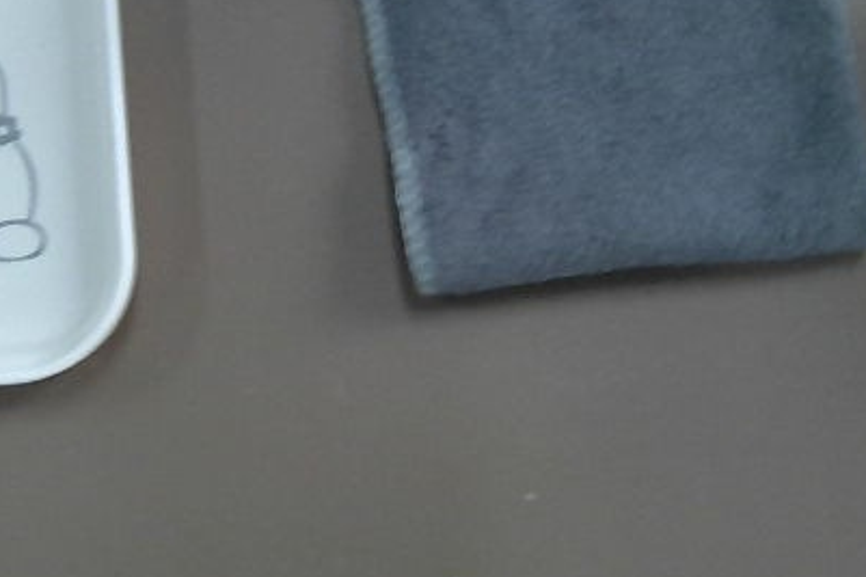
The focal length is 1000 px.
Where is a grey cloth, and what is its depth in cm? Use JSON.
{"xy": [605, 33], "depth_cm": 27.0}
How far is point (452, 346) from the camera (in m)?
0.28
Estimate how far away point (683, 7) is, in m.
0.27
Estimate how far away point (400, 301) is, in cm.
27.7
